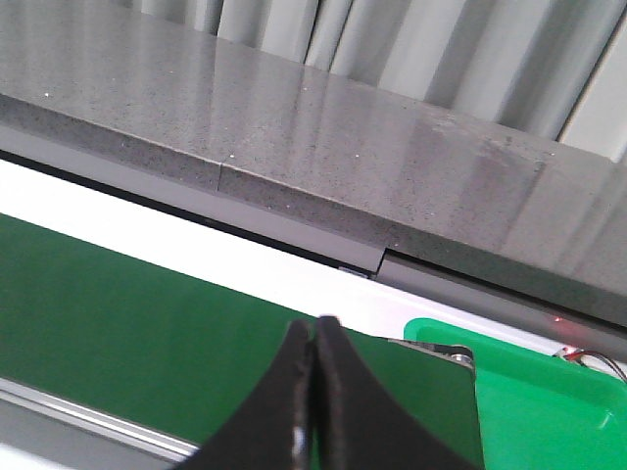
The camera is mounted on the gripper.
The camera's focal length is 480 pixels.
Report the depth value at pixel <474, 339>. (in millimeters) About 509 millimeters
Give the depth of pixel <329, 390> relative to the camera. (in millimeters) About 82 millimeters
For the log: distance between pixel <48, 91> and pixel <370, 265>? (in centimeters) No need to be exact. About 48 centimeters
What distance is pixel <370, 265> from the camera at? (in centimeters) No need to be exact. About 60 centimeters
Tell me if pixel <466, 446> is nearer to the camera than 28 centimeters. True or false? False
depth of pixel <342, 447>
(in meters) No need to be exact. About 0.06 meters
